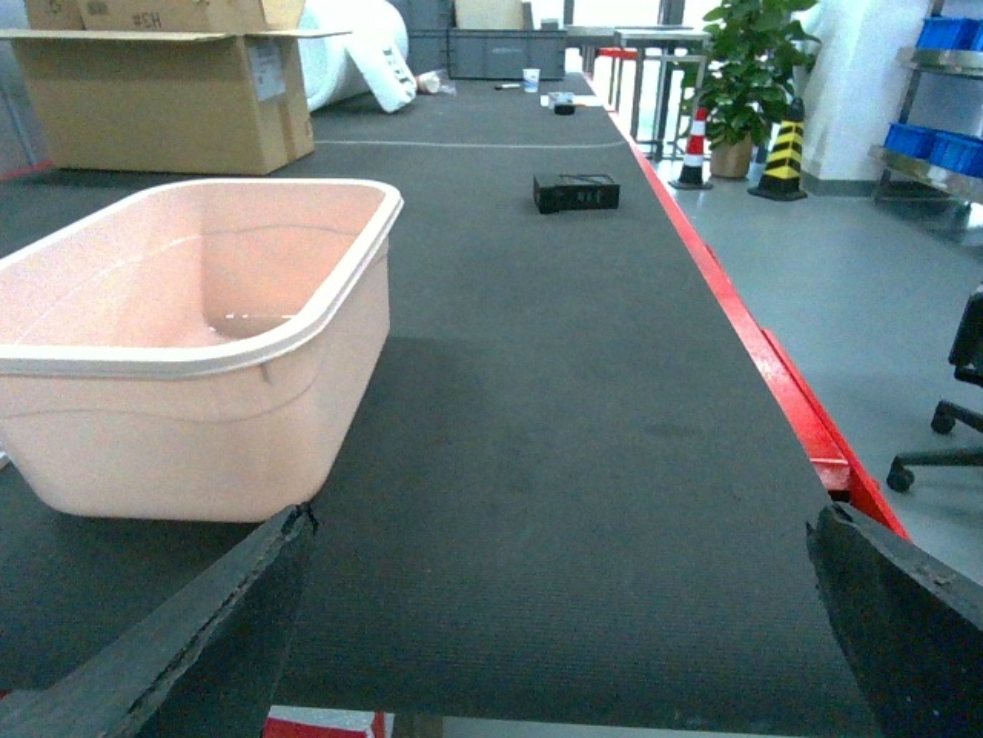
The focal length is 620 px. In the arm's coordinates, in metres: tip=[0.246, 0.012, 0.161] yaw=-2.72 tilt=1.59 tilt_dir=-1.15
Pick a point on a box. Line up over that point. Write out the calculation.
Box: at (186, 362)
Spot straight below the gripper: below the picture
Offset right in the picture ~ -0.161 m
Offset up in the picture ~ 0.177 m
Picture right, in the arm's axes = (cos(yaw), sin(yaw)) = (cos(-2.72), sin(-2.72)) = (-0.912, -0.409)
Picture up, in the arm's axes = (-sin(yaw), cos(yaw)) = (0.409, -0.912)
Move = offset right * picture right + offset up * picture up = -0.161 * (-0.912, -0.409) + 0.177 * (0.409, -0.912) = (0.219, -0.096) m
Goal = tip + move = (0.246, 0.012) + (0.219, -0.096) = (0.465, -0.084) m
Distance to move = sqrt(0.219**2 + (-0.096)**2) = 0.239 m
Lined up to begin with (within 0.02 m)? 0.239 >= 0.02, so no
